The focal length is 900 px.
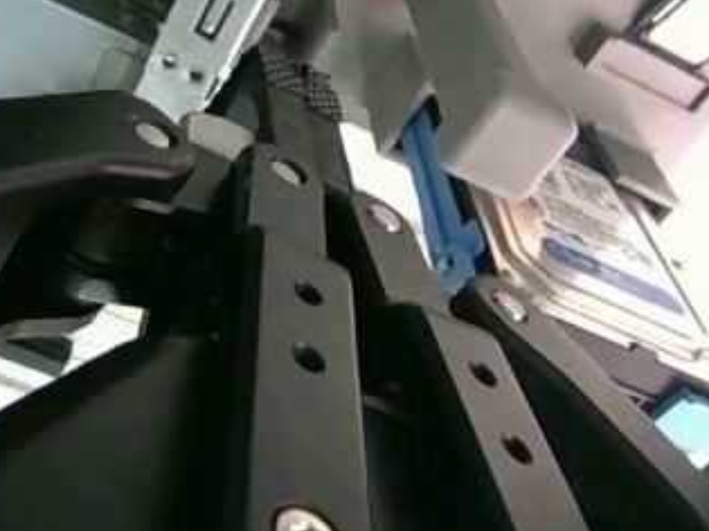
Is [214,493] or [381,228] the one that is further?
[381,228]

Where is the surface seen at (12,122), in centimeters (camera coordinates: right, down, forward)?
(-3.8, -1.6, 9.5)

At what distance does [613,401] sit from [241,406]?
0.055 m

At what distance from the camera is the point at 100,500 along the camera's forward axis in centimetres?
6.8

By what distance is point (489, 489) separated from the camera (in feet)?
0.268

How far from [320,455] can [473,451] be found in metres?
0.018

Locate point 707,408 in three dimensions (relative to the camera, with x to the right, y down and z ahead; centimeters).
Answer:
(10.5, 4.2, 29.5)

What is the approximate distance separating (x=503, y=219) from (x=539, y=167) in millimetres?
51

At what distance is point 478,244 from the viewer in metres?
0.283

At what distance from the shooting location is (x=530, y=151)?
9.77 inches

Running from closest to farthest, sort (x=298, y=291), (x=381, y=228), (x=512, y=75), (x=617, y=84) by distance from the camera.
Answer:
(x=298, y=291) < (x=381, y=228) < (x=512, y=75) < (x=617, y=84)

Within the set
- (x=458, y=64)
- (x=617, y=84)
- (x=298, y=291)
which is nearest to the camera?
(x=298, y=291)

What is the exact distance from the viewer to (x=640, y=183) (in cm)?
38.6

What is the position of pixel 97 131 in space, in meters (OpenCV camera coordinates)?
(-0.030, -0.016, 0.102)

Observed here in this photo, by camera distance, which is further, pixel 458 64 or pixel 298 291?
pixel 458 64

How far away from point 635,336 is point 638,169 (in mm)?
127

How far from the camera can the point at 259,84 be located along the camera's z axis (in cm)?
15.2

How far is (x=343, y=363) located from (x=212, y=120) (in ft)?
0.200

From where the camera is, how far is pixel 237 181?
11.6 cm

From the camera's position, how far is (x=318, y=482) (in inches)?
2.83

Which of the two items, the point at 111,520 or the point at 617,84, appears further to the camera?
the point at 617,84

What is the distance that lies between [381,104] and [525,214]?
0.289 feet

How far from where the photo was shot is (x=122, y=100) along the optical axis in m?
0.112
